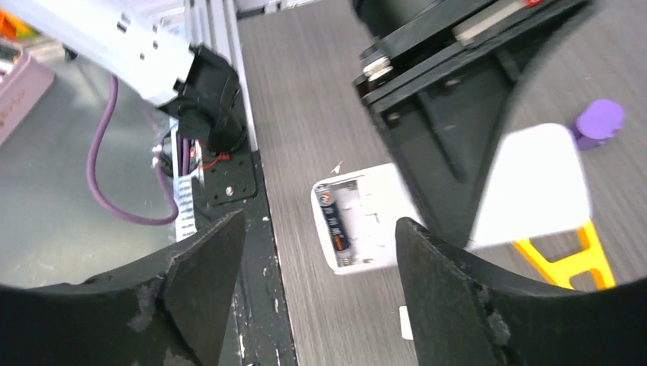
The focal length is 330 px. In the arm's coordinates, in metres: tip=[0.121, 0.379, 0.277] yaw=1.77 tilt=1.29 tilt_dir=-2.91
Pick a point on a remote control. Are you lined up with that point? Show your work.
Remote control: at (366, 200)
Where the gripper would land if lowered straight down: (326, 239)
Error right in the image: about 0.023 m
Error up in the image: about 0.018 m
Image right, in the arm's axes = (cos(yaw), sin(yaw)) = (cos(1.77), sin(1.77)) = (-0.198, 0.980)
Image up, in the arm's axes = (-sin(yaw), cos(yaw)) = (-0.980, -0.198)
Move = error right * image right + error up * image up = 0.023 * (-0.198, 0.980) + 0.018 * (-0.980, -0.198) = (-0.022, 0.019) m
Goal = tip + move = (0.121, 0.379) + (-0.022, 0.019) = (0.099, 0.398) m
Length of the move = sqrt((-0.022)^2 + 0.019^2) = 0.029 m
Lined up (within 0.02 m)? 0.029 >= 0.02, so no
